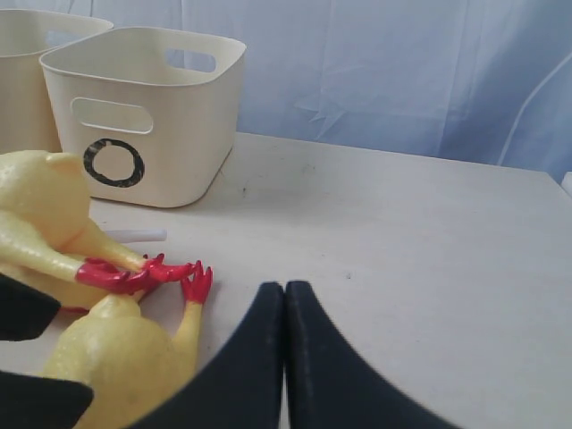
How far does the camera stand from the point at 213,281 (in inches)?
15.84

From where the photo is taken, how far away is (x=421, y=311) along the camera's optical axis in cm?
39.7

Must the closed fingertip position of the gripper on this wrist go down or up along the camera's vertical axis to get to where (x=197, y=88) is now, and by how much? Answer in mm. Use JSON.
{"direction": "up", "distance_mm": 135}

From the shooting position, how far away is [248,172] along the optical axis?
1.932 ft

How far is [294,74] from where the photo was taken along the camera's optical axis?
2.529 feet

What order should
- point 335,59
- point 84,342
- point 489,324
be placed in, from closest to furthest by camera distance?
point 84,342, point 489,324, point 335,59

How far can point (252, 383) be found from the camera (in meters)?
0.071

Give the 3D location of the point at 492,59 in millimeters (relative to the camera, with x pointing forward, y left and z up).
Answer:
(716, -334, 220)

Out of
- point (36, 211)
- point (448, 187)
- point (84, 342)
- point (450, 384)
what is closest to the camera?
point (84, 342)

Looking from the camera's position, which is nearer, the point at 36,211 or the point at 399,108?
the point at 36,211

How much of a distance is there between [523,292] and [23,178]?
446mm

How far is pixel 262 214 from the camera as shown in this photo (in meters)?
0.506

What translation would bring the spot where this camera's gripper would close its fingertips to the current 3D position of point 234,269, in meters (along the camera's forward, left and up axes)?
(0.299, 0.047, -0.038)

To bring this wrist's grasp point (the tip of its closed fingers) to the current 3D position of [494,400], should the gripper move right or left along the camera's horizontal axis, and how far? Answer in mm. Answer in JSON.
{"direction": "right", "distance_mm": 155}

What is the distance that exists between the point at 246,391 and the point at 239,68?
51.1cm

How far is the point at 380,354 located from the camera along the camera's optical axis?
0.351 metres

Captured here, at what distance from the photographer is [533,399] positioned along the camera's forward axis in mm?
331

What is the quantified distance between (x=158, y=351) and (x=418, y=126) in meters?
0.659

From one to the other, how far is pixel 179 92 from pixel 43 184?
0.500ft

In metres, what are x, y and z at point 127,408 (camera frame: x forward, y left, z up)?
(0.223, 0.079, -0.107)

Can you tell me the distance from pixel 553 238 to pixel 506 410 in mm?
281

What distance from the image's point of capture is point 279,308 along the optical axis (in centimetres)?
9.8

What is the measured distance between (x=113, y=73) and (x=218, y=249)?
29.4 centimetres

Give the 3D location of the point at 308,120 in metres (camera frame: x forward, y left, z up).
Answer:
(0.812, -0.044, 0.140)

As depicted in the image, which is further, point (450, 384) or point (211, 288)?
point (211, 288)

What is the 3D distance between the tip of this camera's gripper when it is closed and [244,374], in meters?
0.047

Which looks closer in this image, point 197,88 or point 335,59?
point 197,88
